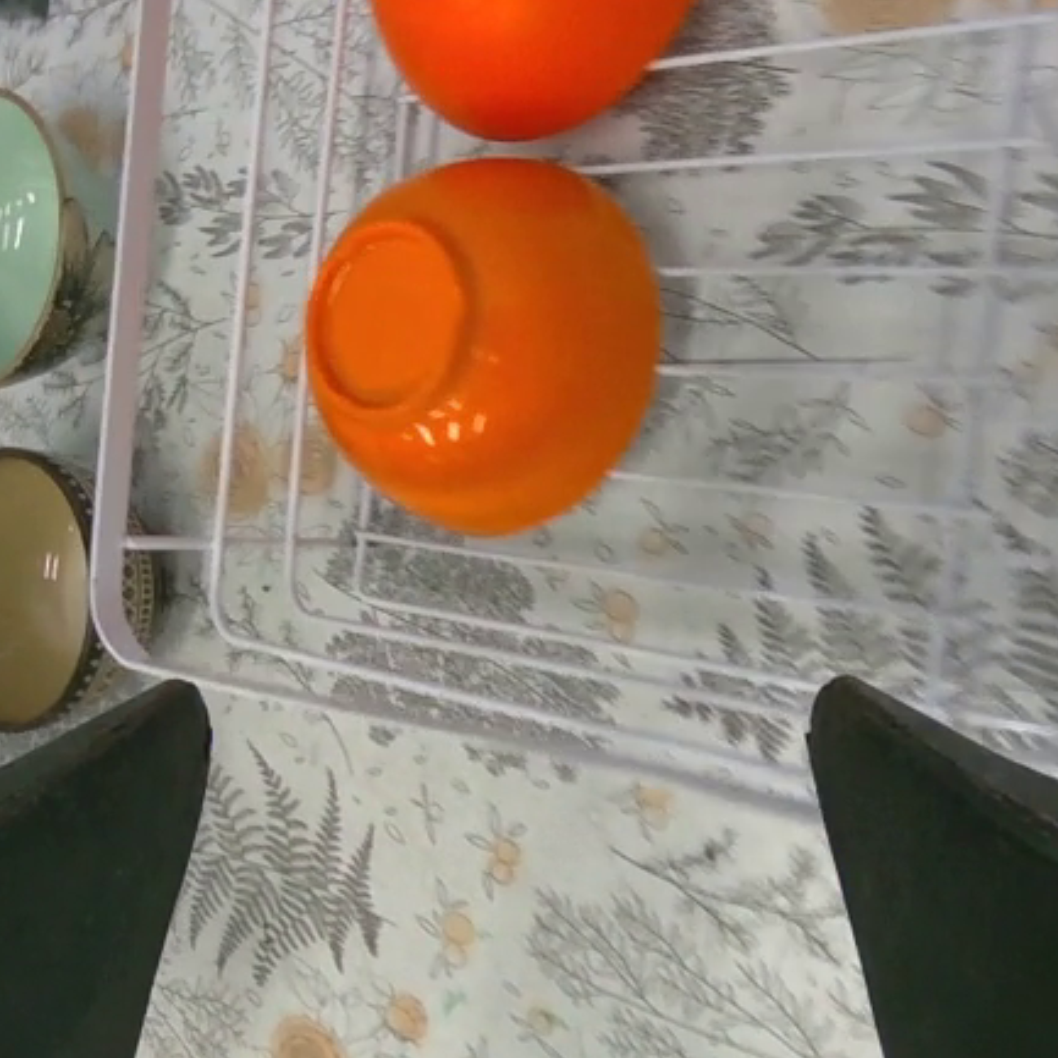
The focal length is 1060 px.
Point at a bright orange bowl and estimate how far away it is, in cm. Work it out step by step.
Position in the image: (485, 299)
Opposite edges: (483, 160), (483, 533)
Size in the image = 533 − 160 = 373 px
Physical size ≈ 10.7 cm
Distance = focal length × physical size ÷ size in the image = 1060 × 10.7 ÷ 373 = 30.4 cm
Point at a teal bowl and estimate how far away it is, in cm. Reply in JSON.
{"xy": [3, 206], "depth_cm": 44.9}
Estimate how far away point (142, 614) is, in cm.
41.9
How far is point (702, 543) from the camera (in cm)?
32.8
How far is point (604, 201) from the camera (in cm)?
30.1
